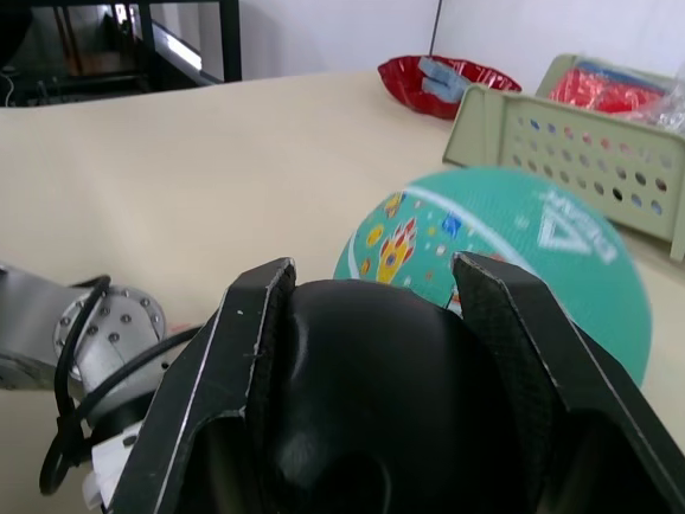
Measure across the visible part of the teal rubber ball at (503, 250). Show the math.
True size: about 14.3 cm
Endpoints: (376, 206), (647, 301)
Size in the image = sqrt((647 - 376)^2 + (301 - 206)^2) = 287 px
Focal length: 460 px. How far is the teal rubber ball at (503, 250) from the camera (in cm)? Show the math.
Distance = focal length * true size / size in the image = 460 * 14.3 / 287 = 22.9 cm
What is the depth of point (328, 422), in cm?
6.3
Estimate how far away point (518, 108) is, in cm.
51.5
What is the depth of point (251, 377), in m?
0.060
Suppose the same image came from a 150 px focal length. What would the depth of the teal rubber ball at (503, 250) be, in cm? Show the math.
Distance = focal length * true size / size in the image = 150 * 14.3 / 287 = 7.5 cm
